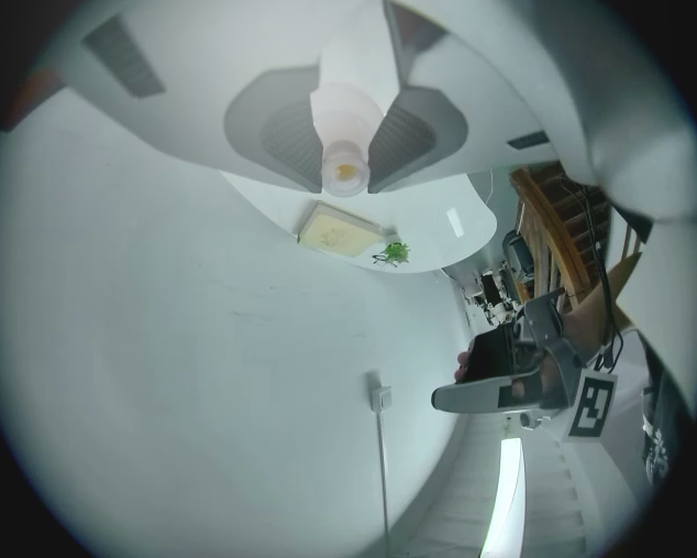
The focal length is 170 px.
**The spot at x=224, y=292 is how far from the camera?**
34.8 cm

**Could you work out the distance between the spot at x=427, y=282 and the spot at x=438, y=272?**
84.3 cm

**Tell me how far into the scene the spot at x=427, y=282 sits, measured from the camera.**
163.5 cm

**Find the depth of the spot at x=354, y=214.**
46.9 cm

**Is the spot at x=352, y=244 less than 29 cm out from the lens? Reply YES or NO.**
NO

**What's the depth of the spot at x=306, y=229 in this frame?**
45.5 cm

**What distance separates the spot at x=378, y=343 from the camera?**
72.0 cm

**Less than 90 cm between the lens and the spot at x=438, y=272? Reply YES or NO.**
NO

